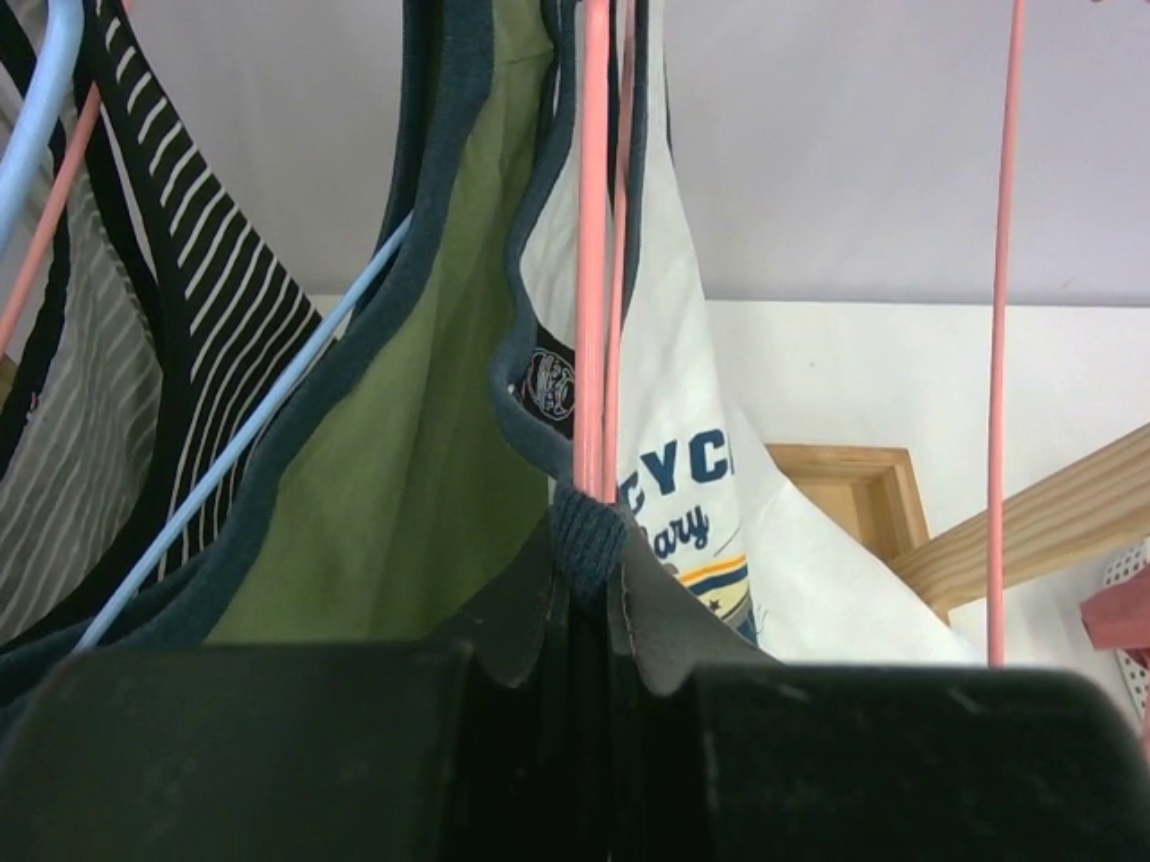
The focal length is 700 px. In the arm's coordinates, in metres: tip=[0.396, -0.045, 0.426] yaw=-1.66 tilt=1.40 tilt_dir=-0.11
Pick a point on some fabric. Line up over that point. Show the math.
Fabric: at (78, 421)
Spot straight below the gripper: (514, 744)
Offset right in the picture ≈ -0.172 m
Offset up in the picture ≈ 0.069 m
Picture right, in the arm's axes = (cos(yaw), sin(yaw)) = (cos(-1.66), sin(-1.66)) = (-0.089, -0.996)
Picture up, in the arm's axes = (-sin(yaw), cos(yaw)) = (0.996, -0.089)
Move = offset right · picture right + offset up · picture up = -0.172 · (-0.089, -0.996) + 0.069 · (0.996, -0.089) = (0.084, 0.165) m
Target = tip + move = (0.396, -0.045) + (0.084, 0.165) = (0.480, 0.120) m
Distance to move = √(0.084² + 0.165²) = 0.185 m
Lined up to begin with (within 0.02 m)? 0.185 ≥ 0.02, so no
